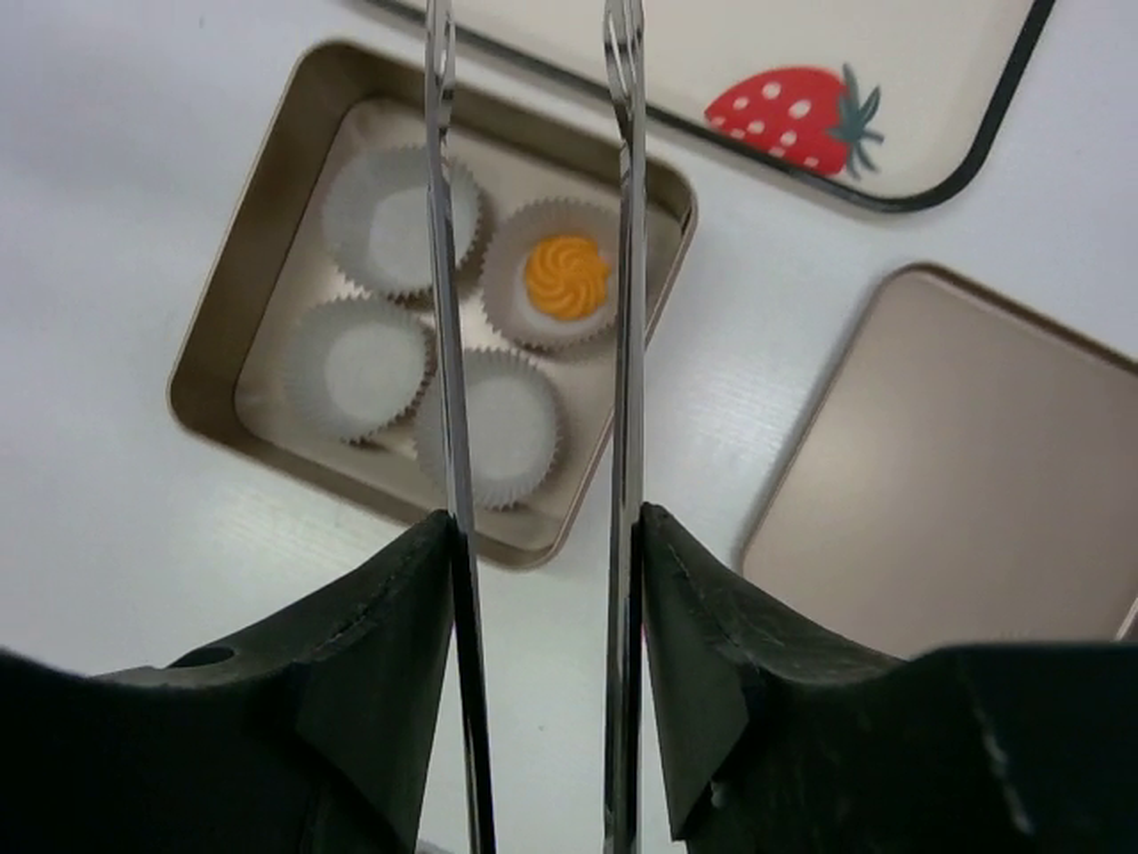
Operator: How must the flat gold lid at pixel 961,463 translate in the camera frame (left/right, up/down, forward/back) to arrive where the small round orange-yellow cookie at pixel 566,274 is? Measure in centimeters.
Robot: left: 19.0cm, then up: 8.9cm, then back: 0.4cm
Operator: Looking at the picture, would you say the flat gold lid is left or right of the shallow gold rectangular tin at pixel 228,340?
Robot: right
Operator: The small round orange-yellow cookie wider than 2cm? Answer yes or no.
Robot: yes
